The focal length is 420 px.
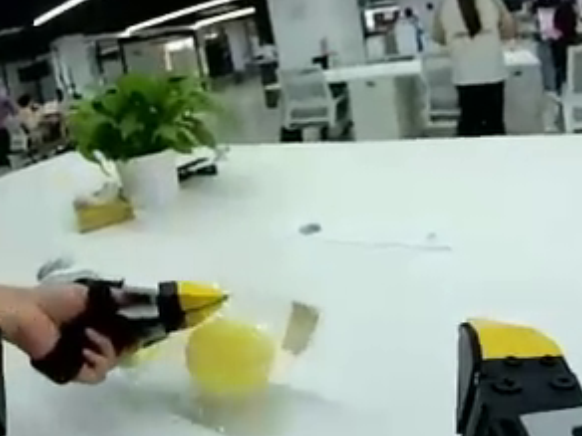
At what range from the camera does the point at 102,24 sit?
470.7cm

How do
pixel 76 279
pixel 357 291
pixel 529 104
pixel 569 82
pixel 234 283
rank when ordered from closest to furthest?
1. pixel 76 279
2. pixel 357 291
3. pixel 234 283
4. pixel 569 82
5. pixel 529 104

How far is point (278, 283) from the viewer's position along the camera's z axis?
58.7cm

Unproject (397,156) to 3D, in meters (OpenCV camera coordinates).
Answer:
(0.273, -0.150, 1.043)

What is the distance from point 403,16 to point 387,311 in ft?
20.072

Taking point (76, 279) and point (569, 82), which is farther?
point (569, 82)

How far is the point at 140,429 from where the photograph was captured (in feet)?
1.162

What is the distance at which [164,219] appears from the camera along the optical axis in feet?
2.885

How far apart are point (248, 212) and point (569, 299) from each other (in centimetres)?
62.2

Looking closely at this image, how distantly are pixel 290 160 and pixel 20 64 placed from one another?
5.280 metres

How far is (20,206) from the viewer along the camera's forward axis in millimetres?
1138

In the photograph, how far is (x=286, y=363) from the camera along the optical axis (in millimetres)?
431

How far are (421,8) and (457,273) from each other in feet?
20.100

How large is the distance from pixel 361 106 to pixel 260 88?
2.627 meters

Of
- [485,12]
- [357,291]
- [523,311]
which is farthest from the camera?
[485,12]

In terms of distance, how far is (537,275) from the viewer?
18.66 inches

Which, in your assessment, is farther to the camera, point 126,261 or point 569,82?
point 569,82

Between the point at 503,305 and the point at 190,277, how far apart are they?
1.456 ft

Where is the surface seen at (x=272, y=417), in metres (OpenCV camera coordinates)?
(-0.012, 0.187, 0.363)

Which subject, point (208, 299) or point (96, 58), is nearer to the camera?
point (208, 299)

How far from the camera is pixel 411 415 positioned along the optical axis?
337 mm

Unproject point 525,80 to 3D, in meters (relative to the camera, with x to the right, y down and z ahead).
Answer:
(1.741, -0.902, 2.614)

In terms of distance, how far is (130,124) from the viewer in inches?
32.61
